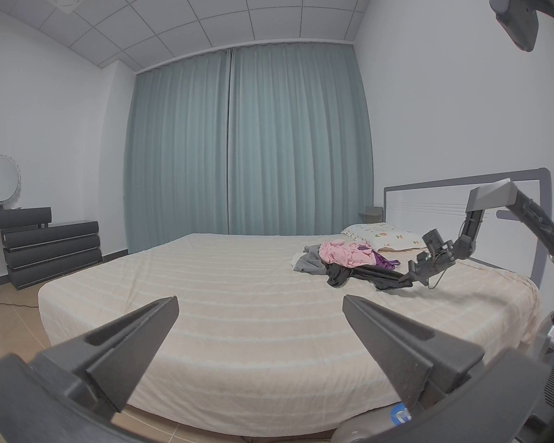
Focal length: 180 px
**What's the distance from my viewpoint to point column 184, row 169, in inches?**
It's about 78.0 inches away.

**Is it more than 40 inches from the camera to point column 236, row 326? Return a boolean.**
false

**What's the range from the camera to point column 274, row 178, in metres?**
Point column 274, row 178 sits about 1.963 metres away.

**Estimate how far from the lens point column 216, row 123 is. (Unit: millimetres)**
The camera is 1904 millimetres from point column 216, row 123.

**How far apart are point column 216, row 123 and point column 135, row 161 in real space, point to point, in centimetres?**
It comes to 131.3 centimetres.

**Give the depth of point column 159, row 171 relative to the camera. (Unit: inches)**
I'd estimate 78.6 inches.

